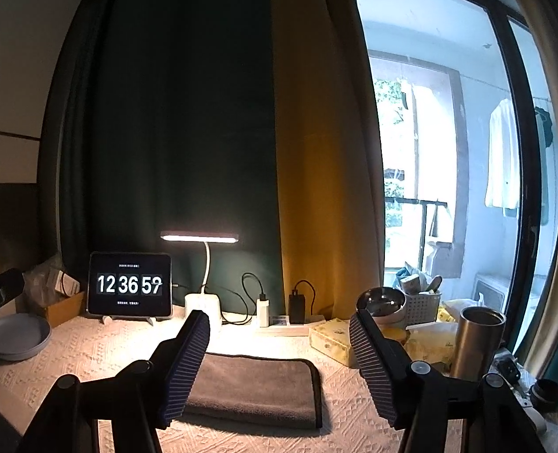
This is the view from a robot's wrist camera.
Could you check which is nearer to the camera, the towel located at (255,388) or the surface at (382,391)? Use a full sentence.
Of the two, the towel located at (255,388) and the surface at (382,391), the one nearest the camera is the surface at (382,391).
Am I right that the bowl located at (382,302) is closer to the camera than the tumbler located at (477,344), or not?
No
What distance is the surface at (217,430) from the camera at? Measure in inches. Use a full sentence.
From the lens, the surface at (217,430) is about 12.0 inches away.
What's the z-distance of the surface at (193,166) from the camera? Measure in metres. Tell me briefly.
The depth of the surface at (193,166) is 0.679 metres.
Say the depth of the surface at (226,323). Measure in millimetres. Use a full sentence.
The estimated depth of the surface at (226,323) from the camera is 685 millimetres.
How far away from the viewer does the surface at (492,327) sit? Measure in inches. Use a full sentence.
Seen from the camera, the surface at (492,327) lies at a depth of 12.0 inches.
